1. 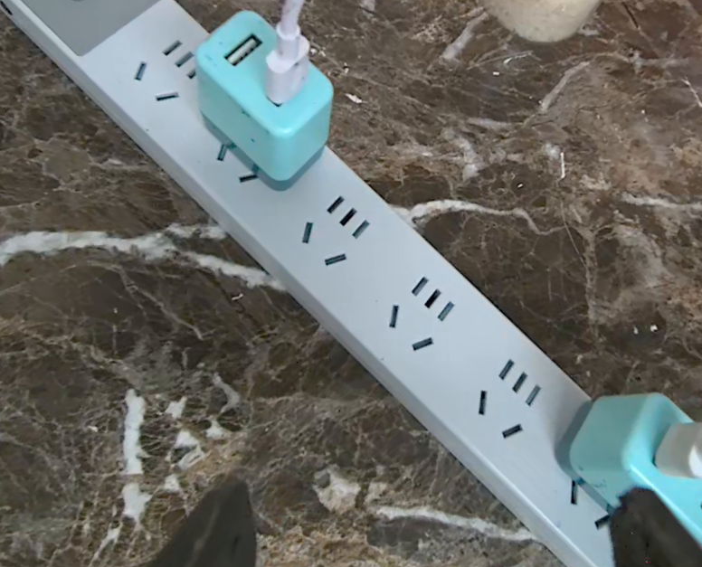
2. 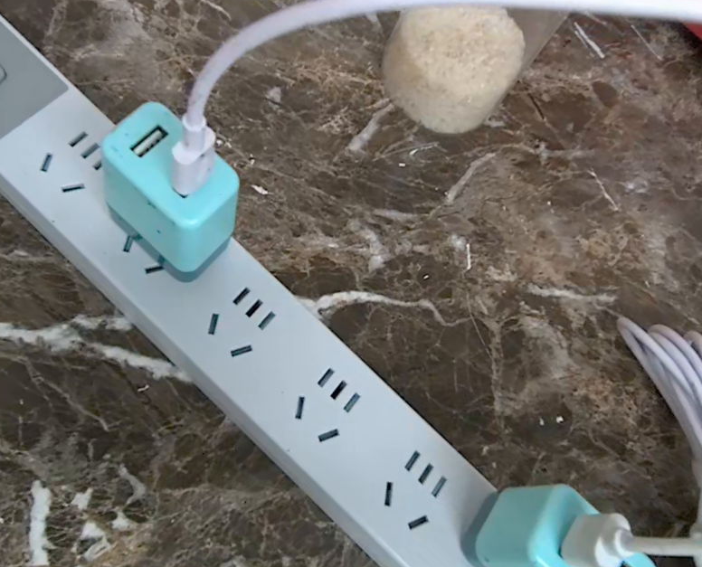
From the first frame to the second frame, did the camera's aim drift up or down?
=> up
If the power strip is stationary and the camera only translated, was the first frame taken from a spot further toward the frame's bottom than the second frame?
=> yes
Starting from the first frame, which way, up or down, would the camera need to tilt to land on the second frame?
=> up
